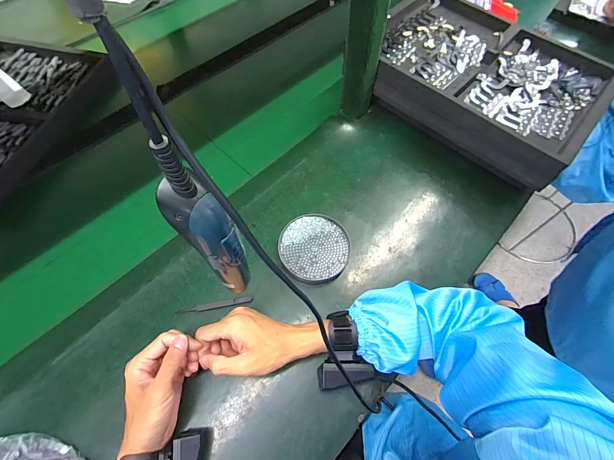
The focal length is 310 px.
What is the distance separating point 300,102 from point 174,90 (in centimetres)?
29.1

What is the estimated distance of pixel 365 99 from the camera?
615 millimetres

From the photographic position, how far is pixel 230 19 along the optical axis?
108.1cm

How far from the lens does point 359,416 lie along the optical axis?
1.278ft

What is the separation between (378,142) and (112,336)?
548 mm

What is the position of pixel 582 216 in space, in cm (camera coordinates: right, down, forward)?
(107.0, -5.4, 121.3)

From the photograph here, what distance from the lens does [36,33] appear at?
2.820 feet

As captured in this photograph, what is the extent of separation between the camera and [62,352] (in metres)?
0.399

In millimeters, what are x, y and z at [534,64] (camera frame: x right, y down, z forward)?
(444, -323, 609)

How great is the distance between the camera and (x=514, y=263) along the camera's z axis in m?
1.174

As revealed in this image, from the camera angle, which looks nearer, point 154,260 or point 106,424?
point 106,424

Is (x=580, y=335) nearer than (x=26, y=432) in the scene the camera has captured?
No

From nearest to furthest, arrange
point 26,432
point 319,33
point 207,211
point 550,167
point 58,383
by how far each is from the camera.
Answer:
point 207,211 < point 26,432 < point 58,383 < point 550,167 < point 319,33

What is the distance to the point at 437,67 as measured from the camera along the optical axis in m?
0.600

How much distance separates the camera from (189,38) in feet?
3.262

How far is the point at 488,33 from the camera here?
654 millimetres

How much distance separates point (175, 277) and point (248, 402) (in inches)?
8.14

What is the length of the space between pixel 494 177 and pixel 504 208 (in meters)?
0.060

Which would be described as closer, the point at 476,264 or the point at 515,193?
the point at 476,264

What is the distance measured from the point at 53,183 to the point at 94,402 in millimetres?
439

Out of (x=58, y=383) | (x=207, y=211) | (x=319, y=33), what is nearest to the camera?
(x=207, y=211)

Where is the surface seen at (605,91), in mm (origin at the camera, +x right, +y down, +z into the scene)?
(552, -257, 577)

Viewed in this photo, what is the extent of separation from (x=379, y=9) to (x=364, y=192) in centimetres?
27.9
